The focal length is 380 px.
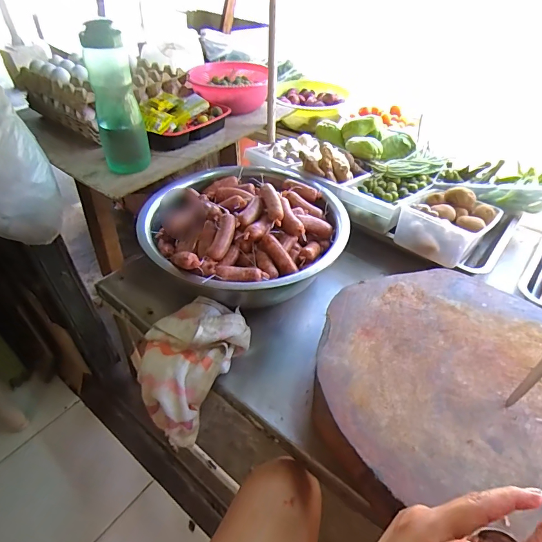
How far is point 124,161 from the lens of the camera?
0.73 meters

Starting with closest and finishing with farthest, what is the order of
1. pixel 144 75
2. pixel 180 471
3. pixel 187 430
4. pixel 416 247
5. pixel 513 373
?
pixel 513 373, pixel 187 430, pixel 416 247, pixel 144 75, pixel 180 471

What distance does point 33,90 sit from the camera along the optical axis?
2.904 ft

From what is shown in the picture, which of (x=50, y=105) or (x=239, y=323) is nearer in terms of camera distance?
(x=239, y=323)

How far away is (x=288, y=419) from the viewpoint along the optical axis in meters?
0.55

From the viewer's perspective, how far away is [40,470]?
1137 millimetres

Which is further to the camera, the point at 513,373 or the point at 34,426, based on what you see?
the point at 34,426

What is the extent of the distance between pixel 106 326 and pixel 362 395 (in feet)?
3.02

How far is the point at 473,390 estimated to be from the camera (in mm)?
465

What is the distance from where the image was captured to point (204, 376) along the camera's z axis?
0.55 metres

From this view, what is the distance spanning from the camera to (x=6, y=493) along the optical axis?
3.553 feet

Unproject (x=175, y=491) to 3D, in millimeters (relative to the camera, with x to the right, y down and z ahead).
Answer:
(-278, 644, 1095)

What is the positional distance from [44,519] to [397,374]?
1180 mm

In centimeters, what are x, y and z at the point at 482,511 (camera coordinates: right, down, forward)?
(14.5, 16.5, 25.8)

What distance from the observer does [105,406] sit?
1.24 metres

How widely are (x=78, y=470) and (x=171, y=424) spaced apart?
2.791 ft

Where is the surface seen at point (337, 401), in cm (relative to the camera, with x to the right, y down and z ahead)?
(7.9, 15.6, 45.0)

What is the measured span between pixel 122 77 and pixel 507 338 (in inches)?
29.92

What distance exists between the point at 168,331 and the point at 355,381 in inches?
11.28

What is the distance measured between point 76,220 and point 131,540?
0.85 metres

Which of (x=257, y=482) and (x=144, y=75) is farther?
(x=144, y=75)

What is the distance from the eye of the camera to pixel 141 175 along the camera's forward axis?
74.5 cm

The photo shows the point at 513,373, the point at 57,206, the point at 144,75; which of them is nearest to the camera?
the point at 513,373
